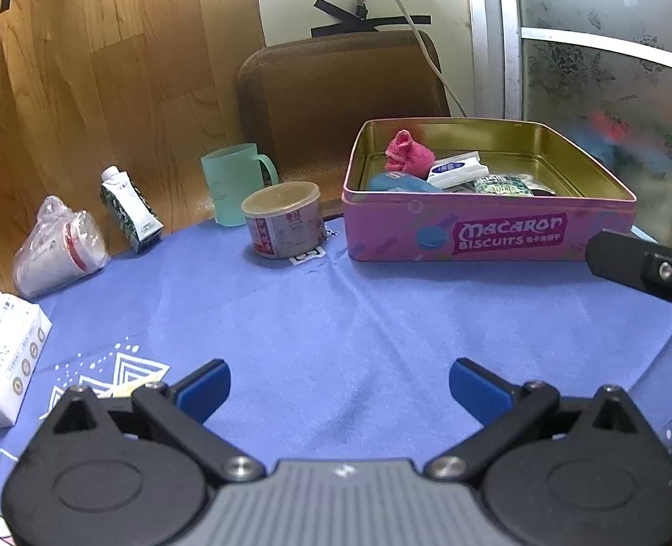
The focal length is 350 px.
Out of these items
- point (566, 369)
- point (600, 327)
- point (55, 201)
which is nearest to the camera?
point (566, 369)

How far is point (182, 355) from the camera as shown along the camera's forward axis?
261 millimetres

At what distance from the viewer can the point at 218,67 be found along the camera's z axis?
0.440 metres

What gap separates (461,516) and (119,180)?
538mm

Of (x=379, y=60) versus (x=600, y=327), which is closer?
(x=600, y=327)

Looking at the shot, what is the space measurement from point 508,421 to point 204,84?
0.548m

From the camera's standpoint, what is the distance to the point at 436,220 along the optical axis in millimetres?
288

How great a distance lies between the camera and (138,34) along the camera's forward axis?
0.358 meters

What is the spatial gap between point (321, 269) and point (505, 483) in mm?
286

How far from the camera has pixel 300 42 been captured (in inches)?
18.03

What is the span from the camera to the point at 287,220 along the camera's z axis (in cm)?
33.7

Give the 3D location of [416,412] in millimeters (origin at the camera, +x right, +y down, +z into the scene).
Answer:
(48, 84, 196)

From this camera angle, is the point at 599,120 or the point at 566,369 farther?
the point at 599,120

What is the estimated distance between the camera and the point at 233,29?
415 millimetres

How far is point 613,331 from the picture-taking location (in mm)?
212

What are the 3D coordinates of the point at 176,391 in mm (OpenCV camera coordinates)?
(-49, 36, 96)

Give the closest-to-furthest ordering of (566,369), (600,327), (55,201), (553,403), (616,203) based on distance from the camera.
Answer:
(553,403), (566,369), (600,327), (616,203), (55,201)

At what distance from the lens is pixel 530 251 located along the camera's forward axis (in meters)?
0.290

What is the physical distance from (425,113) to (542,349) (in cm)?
49.8

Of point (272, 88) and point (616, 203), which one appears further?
point (272, 88)

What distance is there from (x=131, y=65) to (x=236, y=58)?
0.534ft

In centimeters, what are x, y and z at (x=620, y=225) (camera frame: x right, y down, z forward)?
(27.5, -4.8, 25.3)

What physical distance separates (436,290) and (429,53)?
0.482 metres
